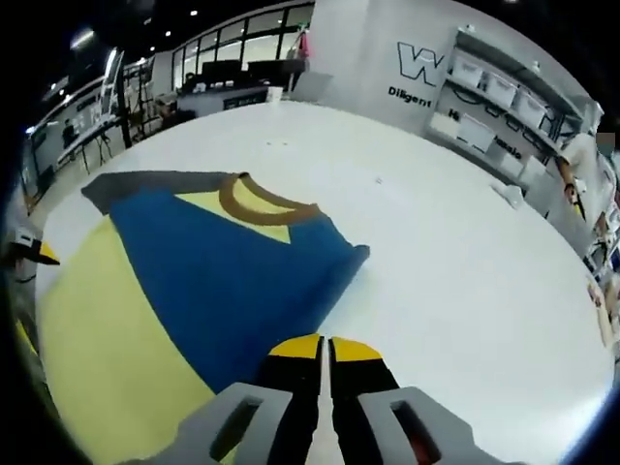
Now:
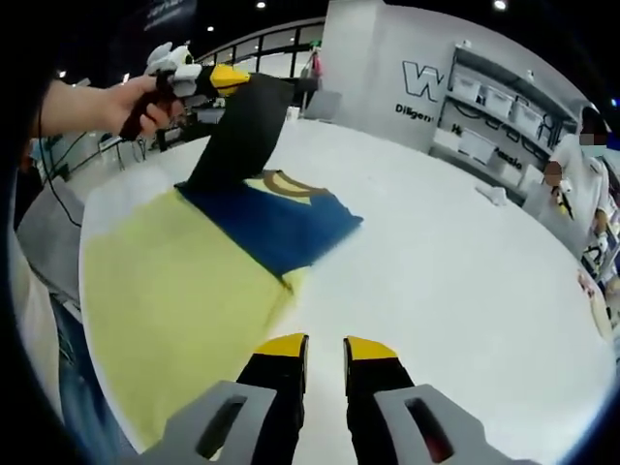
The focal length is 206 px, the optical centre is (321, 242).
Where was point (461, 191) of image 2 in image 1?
[480, 193]
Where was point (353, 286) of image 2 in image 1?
hidden
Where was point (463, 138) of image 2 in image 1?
[462, 124]
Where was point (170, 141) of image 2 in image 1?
[151, 133]
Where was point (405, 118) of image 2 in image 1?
[399, 101]
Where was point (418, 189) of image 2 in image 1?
[438, 194]
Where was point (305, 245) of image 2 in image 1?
hidden
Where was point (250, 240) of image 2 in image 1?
[189, 329]
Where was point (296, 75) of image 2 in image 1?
[282, 56]
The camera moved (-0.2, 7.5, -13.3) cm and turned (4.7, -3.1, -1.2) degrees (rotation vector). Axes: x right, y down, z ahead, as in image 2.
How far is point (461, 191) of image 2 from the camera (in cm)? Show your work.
In image 1: (480, 193)
Lens distortion: too large to triangulate
Estimated depth ~ 52.9 cm
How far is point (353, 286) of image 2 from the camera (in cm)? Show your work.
In image 1: hidden, so can't triangulate
Estimated depth ~ 22.3 cm
